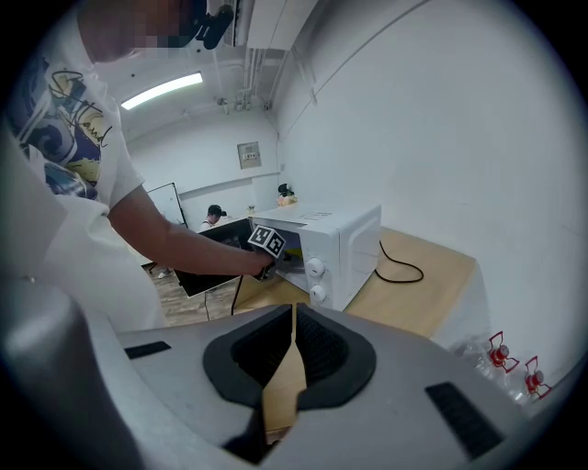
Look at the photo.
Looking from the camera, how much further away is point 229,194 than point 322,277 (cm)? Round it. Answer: Roughly 251 centimetres farther from the camera.
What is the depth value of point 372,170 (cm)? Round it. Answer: It's roughly 90 centimetres from the lens.
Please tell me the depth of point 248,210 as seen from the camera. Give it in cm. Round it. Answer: Close to 243 centimetres.
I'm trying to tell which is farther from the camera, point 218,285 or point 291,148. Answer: I think point 291,148.
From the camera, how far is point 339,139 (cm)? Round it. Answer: Depth: 112 centimetres.
